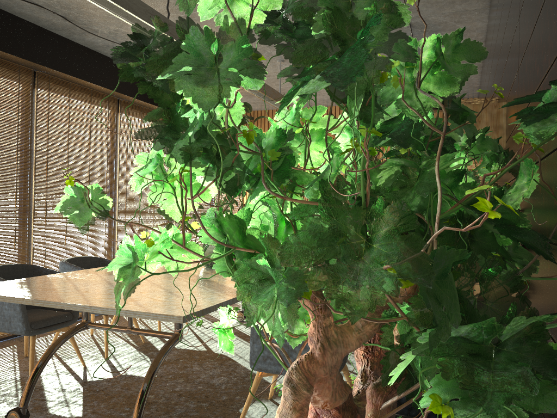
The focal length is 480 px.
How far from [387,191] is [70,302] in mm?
2675

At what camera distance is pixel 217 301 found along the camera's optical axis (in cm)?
300

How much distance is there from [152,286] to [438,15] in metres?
3.79

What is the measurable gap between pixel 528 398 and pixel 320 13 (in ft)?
1.51

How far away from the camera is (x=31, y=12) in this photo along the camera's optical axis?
5.00 metres

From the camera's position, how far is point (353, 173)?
790 millimetres

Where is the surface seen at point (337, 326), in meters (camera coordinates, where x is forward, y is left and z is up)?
(0.66, -0.08, -0.16)

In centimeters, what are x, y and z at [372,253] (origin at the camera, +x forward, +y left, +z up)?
(37, -7, -3)

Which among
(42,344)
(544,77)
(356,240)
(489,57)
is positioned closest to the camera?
(356,240)

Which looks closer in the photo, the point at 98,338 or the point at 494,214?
the point at 494,214

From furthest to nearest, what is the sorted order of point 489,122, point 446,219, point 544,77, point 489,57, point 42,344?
point 42,344 > point 489,57 > point 489,122 > point 544,77 > point 446,219

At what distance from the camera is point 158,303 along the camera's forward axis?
9.44 ft

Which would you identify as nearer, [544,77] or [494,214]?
[494,214]

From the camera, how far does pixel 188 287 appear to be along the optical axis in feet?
11.6

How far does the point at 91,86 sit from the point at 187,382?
13.5 feet

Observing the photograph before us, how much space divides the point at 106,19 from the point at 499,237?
17.7ft

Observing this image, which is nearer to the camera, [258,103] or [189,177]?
[189,177]

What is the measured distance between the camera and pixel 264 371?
127 inches

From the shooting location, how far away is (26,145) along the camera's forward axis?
553 cm

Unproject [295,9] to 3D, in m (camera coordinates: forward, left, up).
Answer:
(0.57, -0.02, 0.24)

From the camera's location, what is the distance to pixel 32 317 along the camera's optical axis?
426cm

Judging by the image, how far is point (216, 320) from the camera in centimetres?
653

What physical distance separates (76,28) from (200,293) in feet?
12.4
